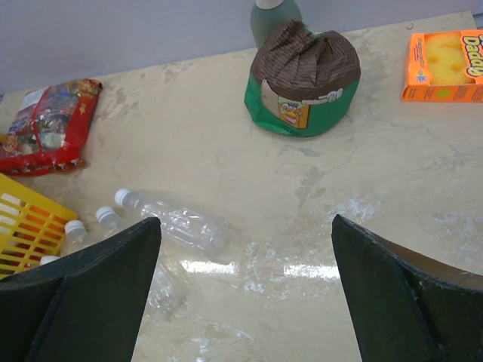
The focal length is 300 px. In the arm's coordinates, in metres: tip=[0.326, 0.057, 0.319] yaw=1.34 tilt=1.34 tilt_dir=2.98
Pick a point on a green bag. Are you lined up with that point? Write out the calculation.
Green bag: at (304, 78)
Where the gripper would land, going straight down: (307, 289)
Offset right in the image ≈ 0.032 m
Offset up in the image ≈ 0.253 m
Image right, in the arm's axes = (cos(yaw), sin(yaw)) = (cos(1.34), sin(1.34)) = (0.229, 0.973)
Image up, in the arm's axes = (-sin(yaw), cos(yaw)) = (-0.973, 0.229)
Move = offset right · image right + offset up · image up = 0.032 · (0.229, 0.973) + 0.253 · (-0.973, 0.229) = (-0.239, 0.089) m
Target = tip + move = (0.326, 0.057) + (-0.239, 0.089) = (0.087, 0.146) m
Length of the move = √((-0.239)² + 0.089²) = 0.255 m
Lined up (within 0.02 m)? 0.255 ≥ 0.02, so no
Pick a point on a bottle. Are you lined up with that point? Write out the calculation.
Bottle: at (197, 230)
Where the gripper would land, going straight down: (307, 289)
Offset right in the image ≈ -0.166 m
Offset up in the image ≈ 0.095 m
Image right, in the arm's axes = (cos(yaw), sin(yaw)) = (cos(1.34), sin(1.34)) = (0.229, 0.973)
Image up, in the arm's axes = (-sin(yaw), cos(yaw)) = (-0.973, 0.229)
Move = offset right · image right + offset up · image up = -0.166 · (0.229, 0.973) + 0.095 · (-0.973, 0.229) = (-0.130, -0.140) m
Target = tip + move = (0.326, 0.057) + (-0.130, -0.140) = (0.196, -0.083) m
Length of the move = √((-0.130)² + (-0.140)²) = 0.191 m
Lined up (within 0.02 m)? 0.191 ≥ 0.02, so no
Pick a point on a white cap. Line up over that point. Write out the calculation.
White cap: at (121, 194)
Where the gripper would land, going straight down: (307, 289)
Offset right in the image ≈ -0.296 m
Offset up in the image ≈ 0.158 m
Image right, in the arm's axes = (cos(yaw), sin(yaw)) = (cos(1.34), sin(1.34)) = (0.229, 0.973)
Image up, in the arm's axes = (-sin(yaw), cos(yaw)) = (-0.973, 0.229)
Move = offset right · image right + offset up · image up = -0.296 · (0.229, 0.973) + 0.158 · (-0.973, 0.229) = (-0.222, -0.252) m
Target = tip + move = (0.326, 0.057) + (-0.222, -0.252) = (0.104, -0.195) m
Length of the move = √((-0.222)² + (-0.252)²) = 0.336 m
Lined up before the move (within 0.02 m)? 0.336 ≥ 0.02, so no
